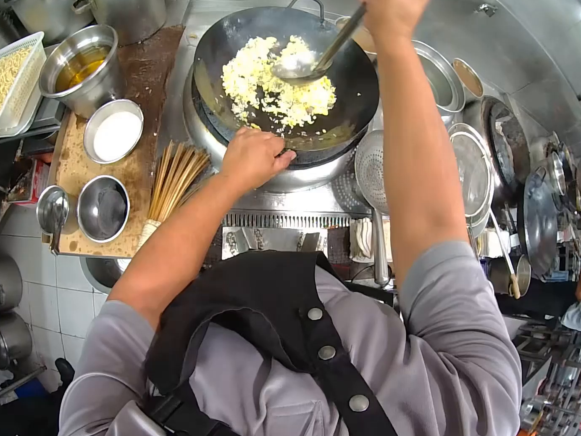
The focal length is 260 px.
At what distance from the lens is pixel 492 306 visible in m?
0.18

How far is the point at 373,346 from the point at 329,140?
48.2 centimetres

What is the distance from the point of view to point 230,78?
0.54 metres

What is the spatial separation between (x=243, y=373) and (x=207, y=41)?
0.62 meters

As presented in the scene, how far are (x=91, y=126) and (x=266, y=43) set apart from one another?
50.2 cm

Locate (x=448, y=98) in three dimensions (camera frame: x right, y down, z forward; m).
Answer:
(0.620, -0.459, 0.787)

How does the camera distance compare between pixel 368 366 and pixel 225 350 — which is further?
pixel 225 350

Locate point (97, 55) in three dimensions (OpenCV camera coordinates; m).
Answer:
(-0.515, -0.448, 0.450)

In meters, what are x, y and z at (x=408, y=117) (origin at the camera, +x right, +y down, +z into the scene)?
(0.131, -0.110, 0.248)

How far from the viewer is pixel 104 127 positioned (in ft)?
1.61

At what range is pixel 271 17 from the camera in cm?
53.0

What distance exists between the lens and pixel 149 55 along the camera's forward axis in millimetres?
581

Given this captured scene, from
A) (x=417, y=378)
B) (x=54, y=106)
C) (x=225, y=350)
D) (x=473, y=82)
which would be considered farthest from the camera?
(x=473, y=82)

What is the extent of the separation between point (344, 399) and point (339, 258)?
1.618ft

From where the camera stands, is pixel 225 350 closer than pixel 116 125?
Yes

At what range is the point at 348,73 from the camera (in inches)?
23.64

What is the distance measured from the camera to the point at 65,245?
467mm

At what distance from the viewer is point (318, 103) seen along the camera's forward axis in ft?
1.95

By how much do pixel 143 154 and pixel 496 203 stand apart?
50.30 inches

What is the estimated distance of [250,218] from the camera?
0.68m

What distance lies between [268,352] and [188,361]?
7.3 centimetres

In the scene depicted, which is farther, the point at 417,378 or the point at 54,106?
the point at 54,106

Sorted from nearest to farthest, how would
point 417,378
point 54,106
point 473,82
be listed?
point 417,378, point 54,106, point 473,82
